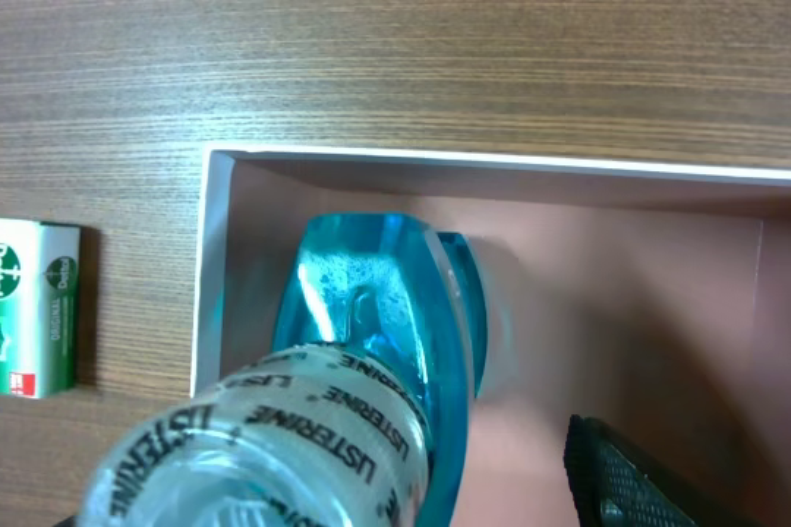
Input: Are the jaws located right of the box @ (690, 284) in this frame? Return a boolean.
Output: False
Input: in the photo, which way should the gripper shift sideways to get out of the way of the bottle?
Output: Right
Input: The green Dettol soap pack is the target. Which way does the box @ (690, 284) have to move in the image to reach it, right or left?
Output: Left
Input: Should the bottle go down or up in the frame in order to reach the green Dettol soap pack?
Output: Up
